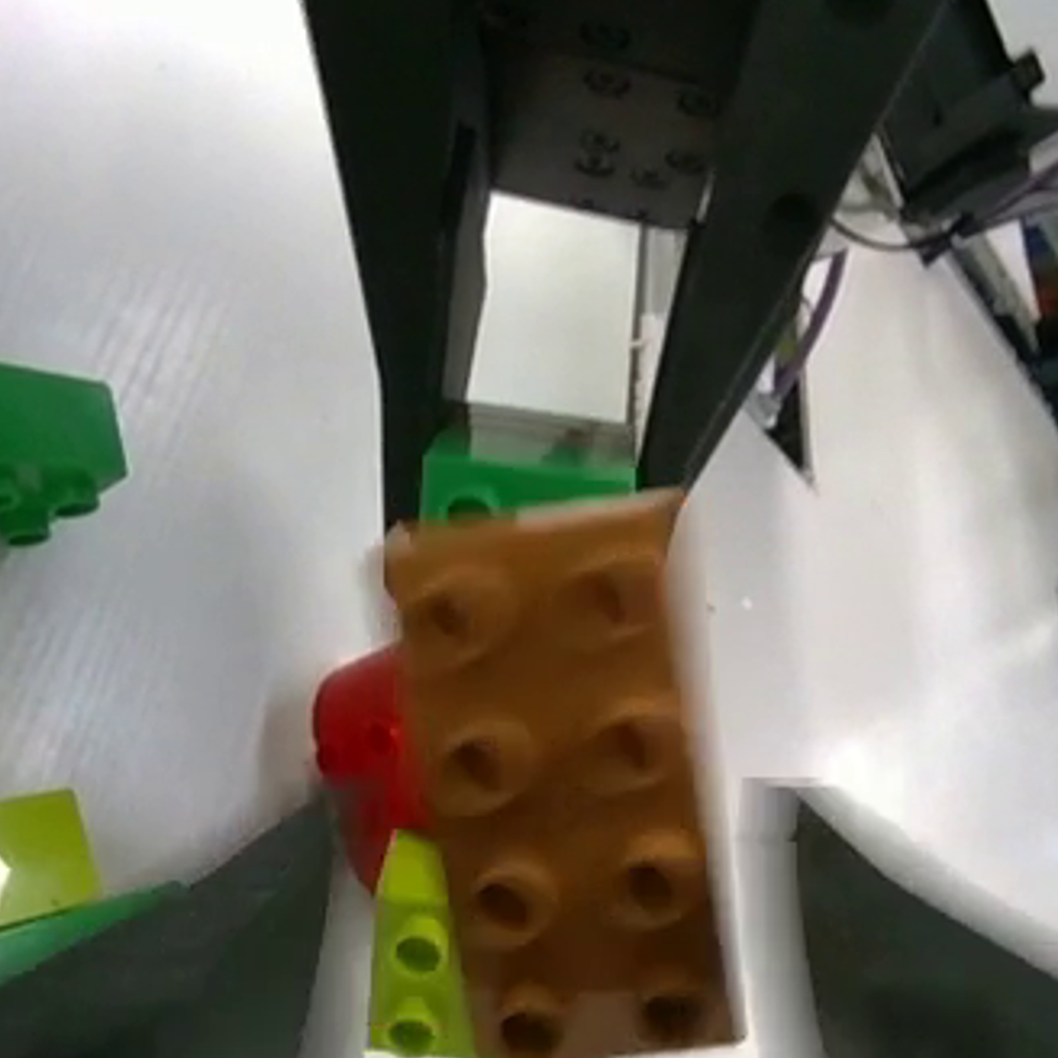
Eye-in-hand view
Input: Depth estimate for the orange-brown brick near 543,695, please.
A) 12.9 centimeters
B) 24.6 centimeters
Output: A
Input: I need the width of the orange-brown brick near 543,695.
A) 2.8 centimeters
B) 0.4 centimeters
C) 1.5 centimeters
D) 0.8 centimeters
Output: A
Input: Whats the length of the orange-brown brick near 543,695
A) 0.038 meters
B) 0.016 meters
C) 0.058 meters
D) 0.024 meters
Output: C
